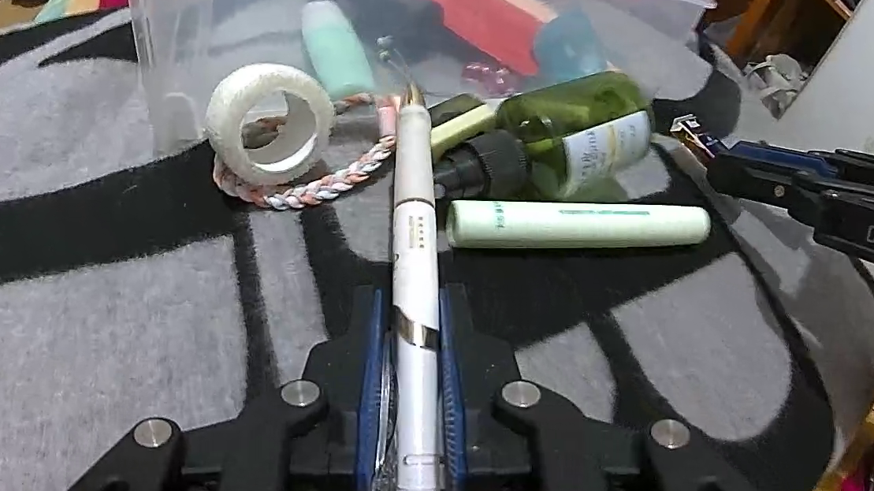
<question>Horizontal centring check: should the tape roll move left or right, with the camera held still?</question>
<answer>Right</answer>
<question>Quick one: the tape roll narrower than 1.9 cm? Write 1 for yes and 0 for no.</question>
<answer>0</answer>
